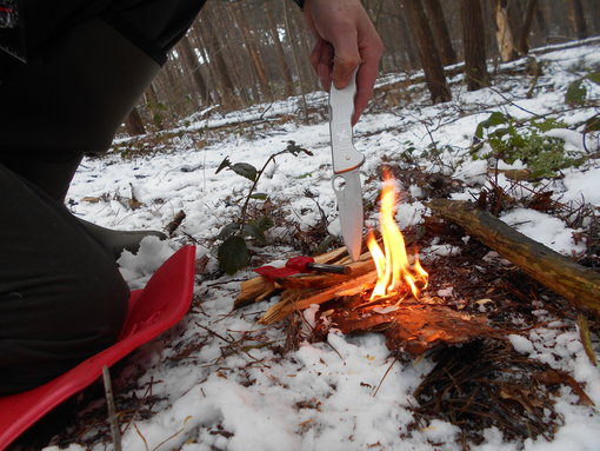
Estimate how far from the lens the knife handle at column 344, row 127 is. ~49.8cm
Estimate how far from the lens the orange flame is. ~50.7cm
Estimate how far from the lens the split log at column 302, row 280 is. ~51.2cm
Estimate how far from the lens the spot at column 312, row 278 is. ~51.2cm
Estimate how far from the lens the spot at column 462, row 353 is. ~40.8cm
